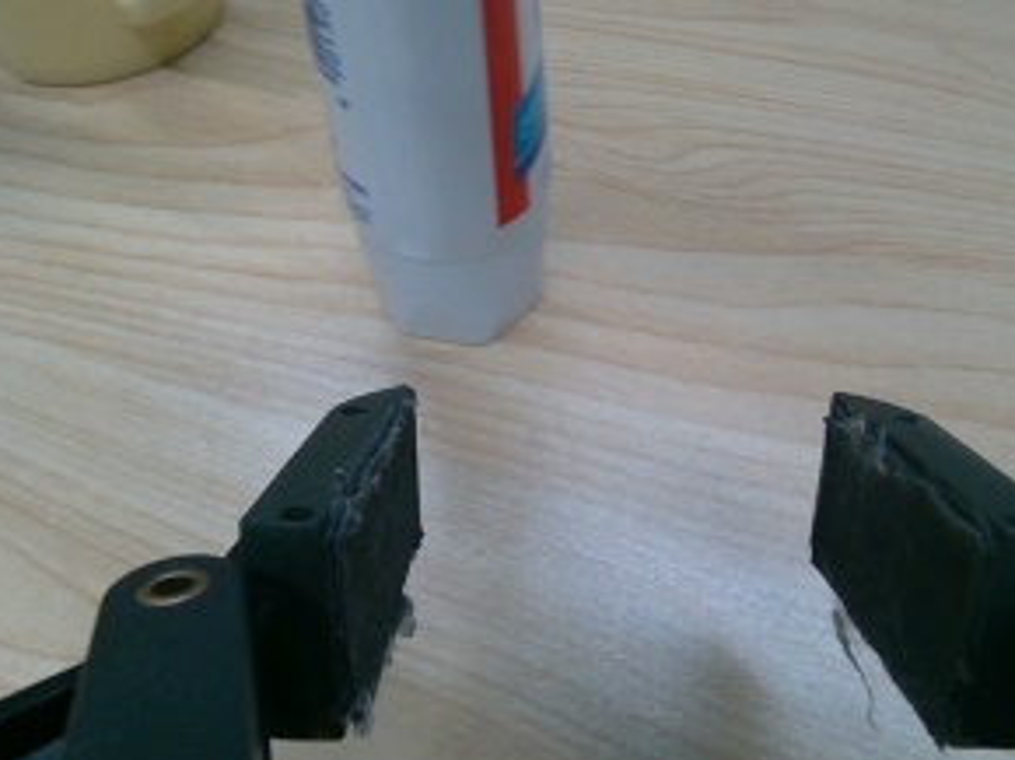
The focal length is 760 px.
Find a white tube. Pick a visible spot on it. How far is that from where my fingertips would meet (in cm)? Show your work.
Where the fingertips would meet: pixel (615, 464), depth ≈ 11.2 cm
White tube: pixel (435, 166), depth ≈ 11.9 cm
Forward = object depth - fingertip depth = 11.9 - 11.2 = 0.7 cm
Right of the fingertips ≈ -2.7 cm
Down from the fingertips ≈ -4.6 cm
Straight-line distance = sqrt(forward^2 + right^2 + down^2) = sqrt(0.7^2 + (-2.7)^2 + (-4.6)^2) = 5.4 cm
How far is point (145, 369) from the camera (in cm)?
15.5
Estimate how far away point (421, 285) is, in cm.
14.3
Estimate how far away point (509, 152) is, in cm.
12.1
